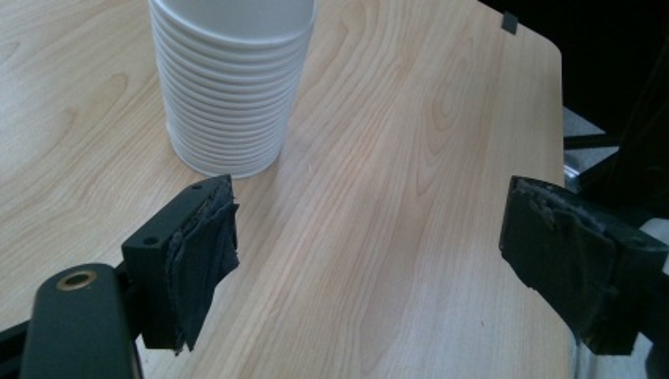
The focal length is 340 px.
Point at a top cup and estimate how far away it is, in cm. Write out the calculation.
Pixel: (246, 21)
Opposite edges: (182, 22), (310, 22)
Size in pixels = 310 - 182 = 128 px
Actual size ≈ 5.2 cm
Depth = focal length · actual size / size in pixels = 340 · 5.2 / 128 = 13.8 cm
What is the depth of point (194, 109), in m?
0.166
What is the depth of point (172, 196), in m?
0.198
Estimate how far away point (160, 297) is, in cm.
7.0
